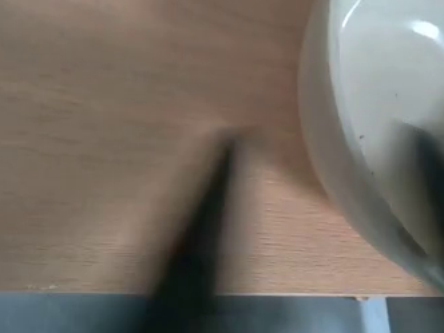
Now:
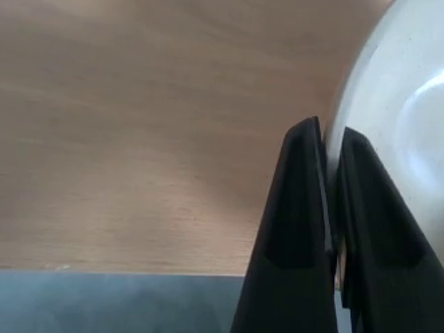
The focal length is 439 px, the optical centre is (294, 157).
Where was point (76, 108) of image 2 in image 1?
[67, 104]
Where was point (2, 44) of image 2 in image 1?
out of view
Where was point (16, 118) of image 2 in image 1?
out of view
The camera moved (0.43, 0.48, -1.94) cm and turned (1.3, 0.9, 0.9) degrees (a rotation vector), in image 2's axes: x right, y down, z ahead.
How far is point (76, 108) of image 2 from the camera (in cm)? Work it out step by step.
In image 1: (67, 104)
Lens distortion: small
Corrected for the turn = (67, 104) rotated by (-1.3, -0.9, -0.9) degrees = (58, 117)
Parallax in x = 58 - 76 = -18 px
Pixels from centre = 58 - 294 = -236 px
Depth = (focal length * move right - pixels from centre * move ahead) / parallax = (439 * 0.43 - (-236) * (-1.94)) / (-18) = (188.77 - 457.84) / (-18) = -269.07 / (-18) = 14.9 cm
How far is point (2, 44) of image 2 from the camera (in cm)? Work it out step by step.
In image 1: out of view, so can't triangulate
Depth by eye ≈ 14.3 cm
